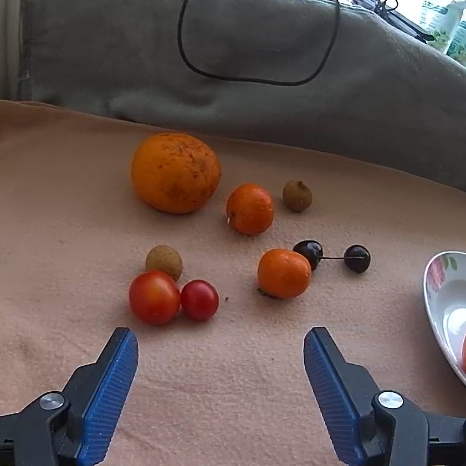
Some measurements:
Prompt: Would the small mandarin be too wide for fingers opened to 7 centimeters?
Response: no

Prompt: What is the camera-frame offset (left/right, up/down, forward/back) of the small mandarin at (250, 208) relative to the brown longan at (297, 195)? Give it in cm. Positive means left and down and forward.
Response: (4.7, 1.7, -4.4)

